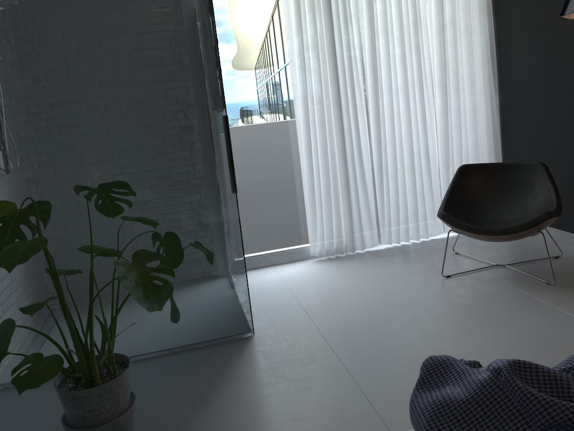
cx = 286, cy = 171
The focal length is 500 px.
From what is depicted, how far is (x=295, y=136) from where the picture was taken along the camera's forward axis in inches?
161

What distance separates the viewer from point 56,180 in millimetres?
2546

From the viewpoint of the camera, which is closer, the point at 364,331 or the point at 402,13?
the point at 364,331

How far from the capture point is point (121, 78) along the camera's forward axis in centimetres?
257

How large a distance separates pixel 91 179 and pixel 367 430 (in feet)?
5.81

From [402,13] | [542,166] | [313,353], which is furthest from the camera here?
[402,13]

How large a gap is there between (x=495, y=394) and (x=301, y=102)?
123 inches

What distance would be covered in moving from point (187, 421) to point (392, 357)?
1.01m

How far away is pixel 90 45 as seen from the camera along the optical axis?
2.52 metres

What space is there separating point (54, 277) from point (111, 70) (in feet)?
3.72

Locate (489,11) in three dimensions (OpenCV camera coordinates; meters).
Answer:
(1.73, -1.37, 4.24)

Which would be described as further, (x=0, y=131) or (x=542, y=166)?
(x=542, y=166)

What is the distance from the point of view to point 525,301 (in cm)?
290

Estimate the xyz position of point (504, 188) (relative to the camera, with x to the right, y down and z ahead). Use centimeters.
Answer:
(162, 13, 369)

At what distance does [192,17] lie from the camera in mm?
2615

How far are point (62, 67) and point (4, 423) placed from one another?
5.58 feet

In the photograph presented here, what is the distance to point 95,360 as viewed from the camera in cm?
195

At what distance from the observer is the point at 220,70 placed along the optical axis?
2.68 m

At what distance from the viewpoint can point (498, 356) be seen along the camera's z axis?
2344 mm

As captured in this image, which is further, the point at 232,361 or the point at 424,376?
the point at 232,361

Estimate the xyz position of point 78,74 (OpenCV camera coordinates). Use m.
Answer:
(-1.06, -0.49, 2.52)

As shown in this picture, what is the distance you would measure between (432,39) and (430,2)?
0.30 metres

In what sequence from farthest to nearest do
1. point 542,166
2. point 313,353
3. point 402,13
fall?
1. point 402,13
2. point 542,166
3. point 313,353
